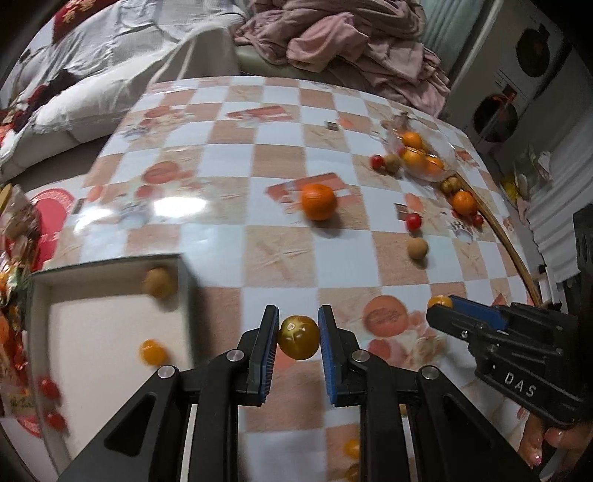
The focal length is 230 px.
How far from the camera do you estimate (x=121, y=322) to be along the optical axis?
0.502 feet

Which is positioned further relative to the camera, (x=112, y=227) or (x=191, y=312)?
(x=112, y=227)

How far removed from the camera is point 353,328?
192 mm

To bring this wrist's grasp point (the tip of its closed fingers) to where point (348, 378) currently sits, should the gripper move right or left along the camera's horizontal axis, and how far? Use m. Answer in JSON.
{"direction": "right", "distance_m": 0.018}

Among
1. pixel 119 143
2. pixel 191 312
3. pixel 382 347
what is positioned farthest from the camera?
pixel 119 143

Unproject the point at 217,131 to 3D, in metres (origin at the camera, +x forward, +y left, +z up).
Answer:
(0.275, 0.116, 0.173)

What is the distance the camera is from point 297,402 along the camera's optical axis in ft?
0.52

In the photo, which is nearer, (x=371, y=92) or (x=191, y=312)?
(x=191, y=312)

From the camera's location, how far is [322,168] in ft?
0.88

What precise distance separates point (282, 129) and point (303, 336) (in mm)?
289

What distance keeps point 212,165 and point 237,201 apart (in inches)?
2.59

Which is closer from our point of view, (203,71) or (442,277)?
(442,277)

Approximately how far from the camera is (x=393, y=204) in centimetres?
26.5

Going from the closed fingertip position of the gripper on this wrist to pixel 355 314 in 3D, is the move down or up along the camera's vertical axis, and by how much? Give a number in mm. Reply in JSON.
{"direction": "down", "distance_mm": 21}

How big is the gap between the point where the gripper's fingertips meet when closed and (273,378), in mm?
77

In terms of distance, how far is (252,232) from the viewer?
0.710ft

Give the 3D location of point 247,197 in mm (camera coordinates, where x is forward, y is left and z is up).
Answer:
(233, 55, 60)

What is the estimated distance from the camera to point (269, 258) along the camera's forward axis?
0.681ft

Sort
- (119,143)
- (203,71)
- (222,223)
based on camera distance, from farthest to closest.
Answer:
(203,71)
(119,143)
(222,223)

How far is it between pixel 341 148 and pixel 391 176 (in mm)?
81

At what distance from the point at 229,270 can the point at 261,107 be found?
27.9cm

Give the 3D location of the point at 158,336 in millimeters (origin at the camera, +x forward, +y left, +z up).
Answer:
(157, 118, -70)

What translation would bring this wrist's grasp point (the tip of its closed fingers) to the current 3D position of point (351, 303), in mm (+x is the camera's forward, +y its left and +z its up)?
(71, -48, -11)

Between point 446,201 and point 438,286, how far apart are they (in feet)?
0.50

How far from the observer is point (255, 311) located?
0.608 ft

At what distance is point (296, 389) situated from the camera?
0.532ft

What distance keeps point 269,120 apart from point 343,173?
0.472ft
